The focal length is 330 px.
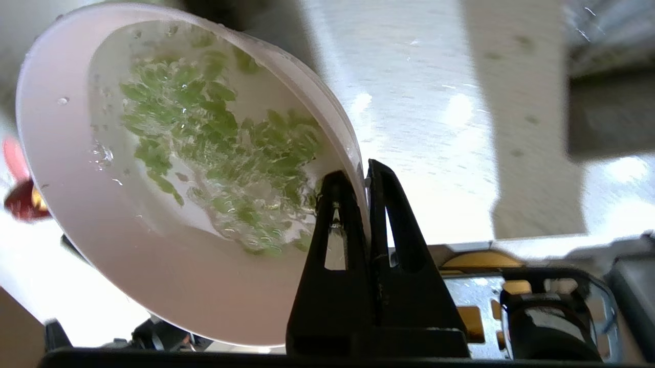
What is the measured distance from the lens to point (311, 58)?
1.079 ft

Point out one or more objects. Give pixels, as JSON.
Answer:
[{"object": "bowl", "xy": [169, 276]}]

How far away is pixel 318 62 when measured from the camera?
329 millimetres

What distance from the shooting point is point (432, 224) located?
384 mm
